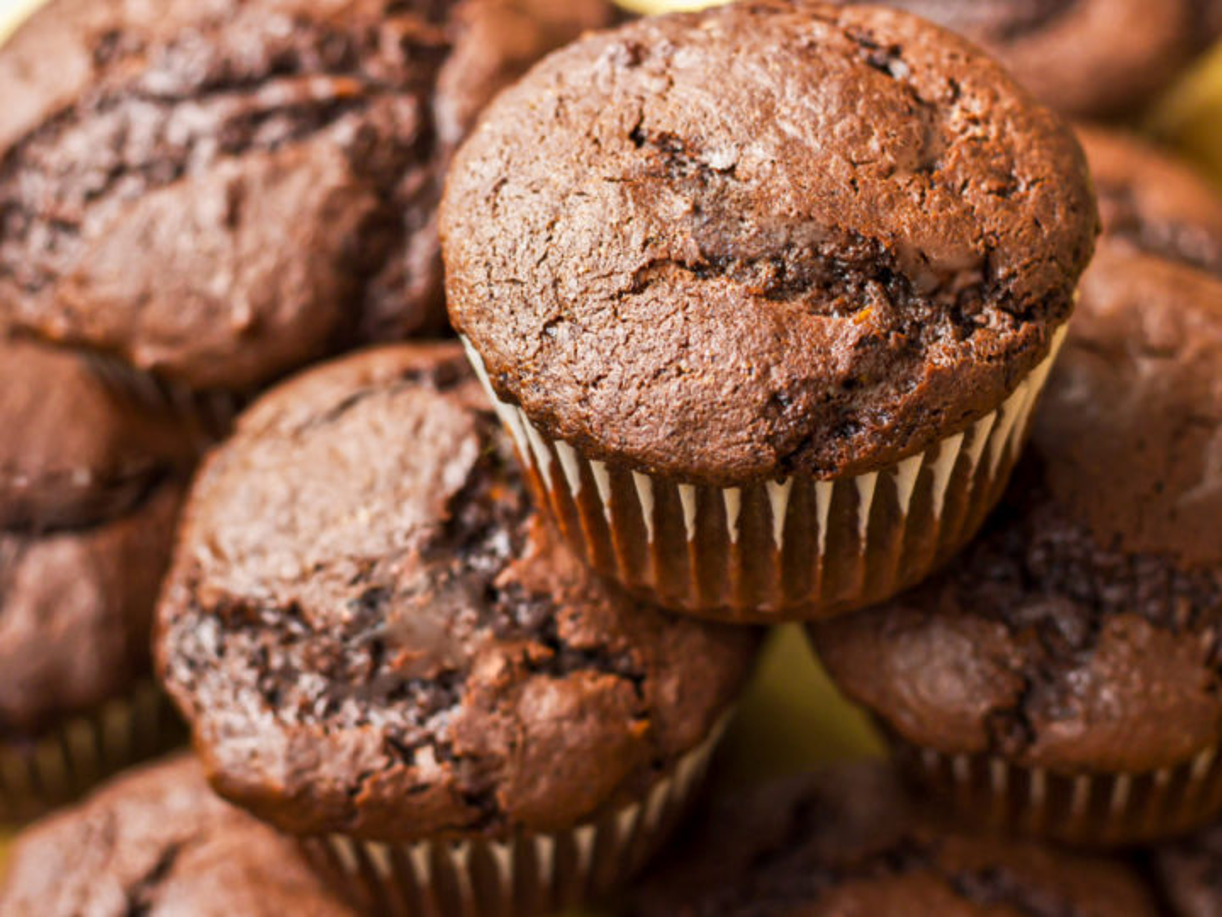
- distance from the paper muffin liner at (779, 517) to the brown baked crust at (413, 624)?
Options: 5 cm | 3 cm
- 5 cm
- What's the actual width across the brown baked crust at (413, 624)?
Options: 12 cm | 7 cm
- 7 cm
